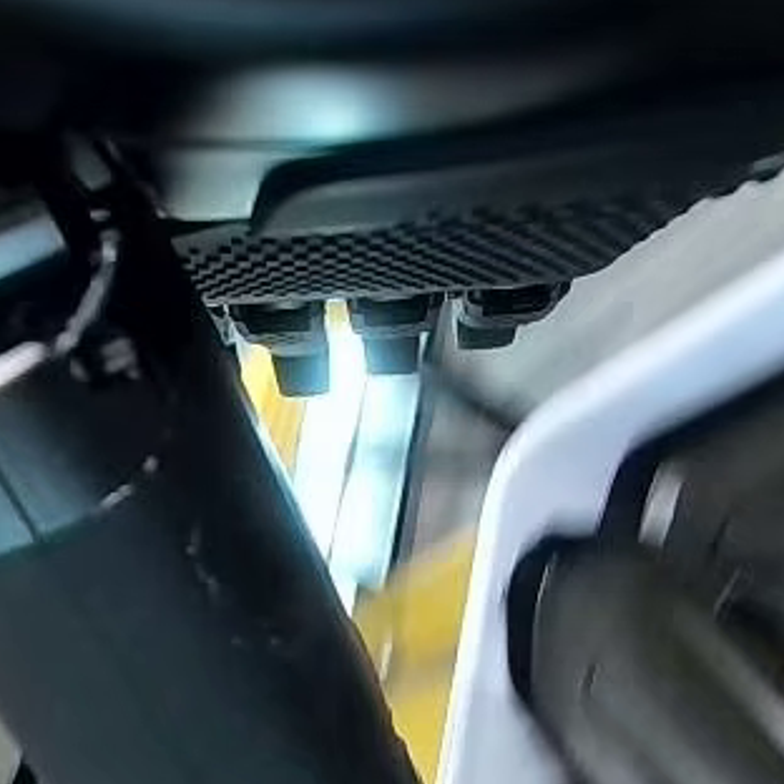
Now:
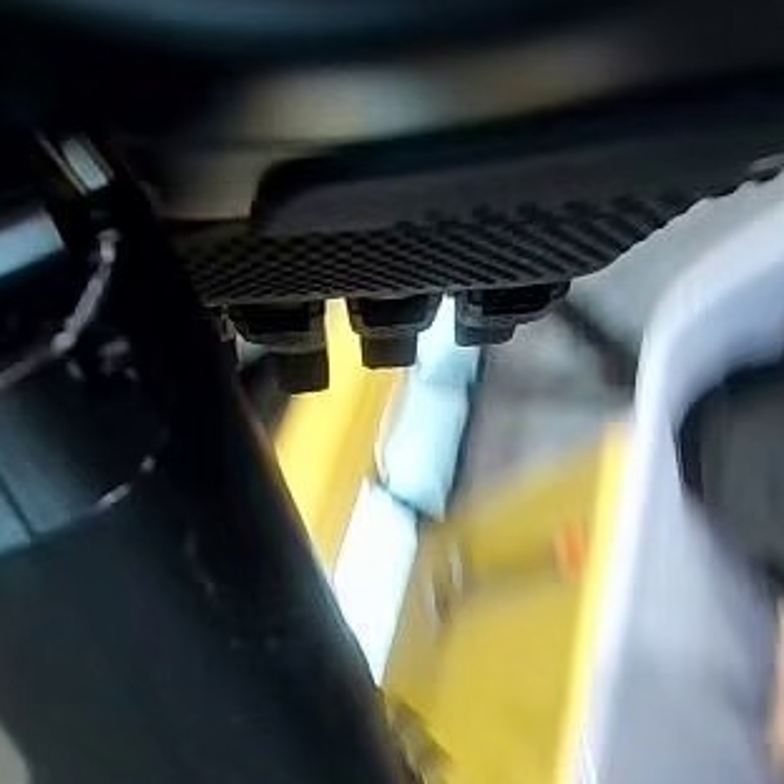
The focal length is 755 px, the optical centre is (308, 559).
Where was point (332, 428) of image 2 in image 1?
hidden
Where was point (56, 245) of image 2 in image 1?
on the gripper
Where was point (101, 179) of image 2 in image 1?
on the gripper
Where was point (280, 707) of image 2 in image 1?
on the gripper
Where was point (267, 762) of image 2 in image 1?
on the gripper
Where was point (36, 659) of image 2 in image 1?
on the gripper
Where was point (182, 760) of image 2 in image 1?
on the gripper
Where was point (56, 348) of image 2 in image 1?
on the gripper
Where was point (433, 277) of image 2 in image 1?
on the gripper
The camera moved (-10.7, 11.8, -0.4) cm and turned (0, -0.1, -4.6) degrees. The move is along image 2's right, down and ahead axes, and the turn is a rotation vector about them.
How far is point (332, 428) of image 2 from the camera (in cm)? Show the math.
Same point in image 1: hidden, so can't triangulate
Estimated depth ≈ 60.8 cm
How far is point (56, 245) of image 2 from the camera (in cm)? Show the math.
Same point in image 1: it moves with the camera, so can't triangulate
Estimated depth ≈ 5.2 cm
